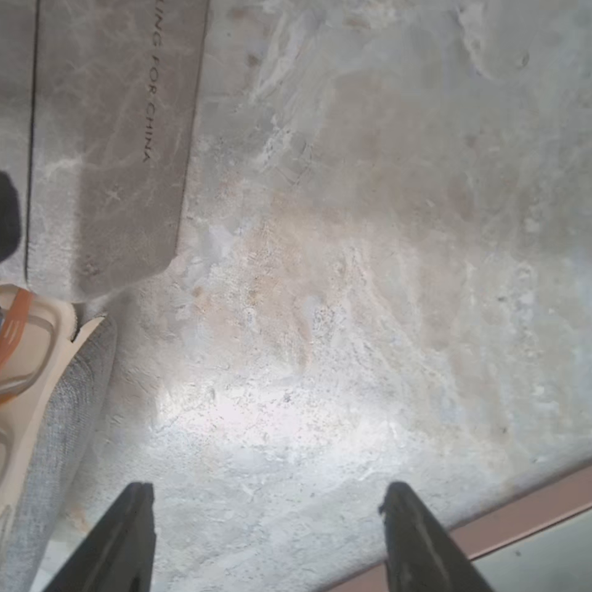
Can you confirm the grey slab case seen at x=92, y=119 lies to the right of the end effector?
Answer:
No.
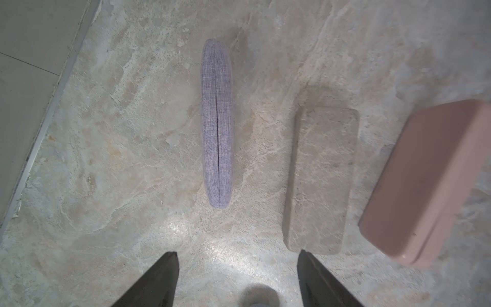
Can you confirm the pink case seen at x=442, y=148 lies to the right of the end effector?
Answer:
Yes.
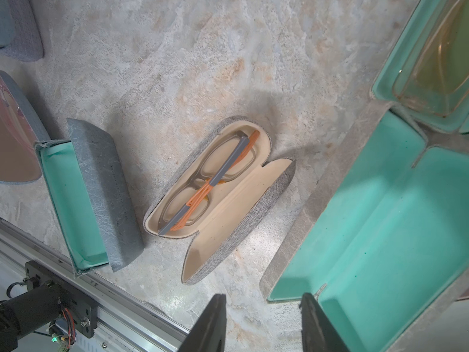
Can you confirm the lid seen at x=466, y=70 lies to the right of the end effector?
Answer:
Yes.
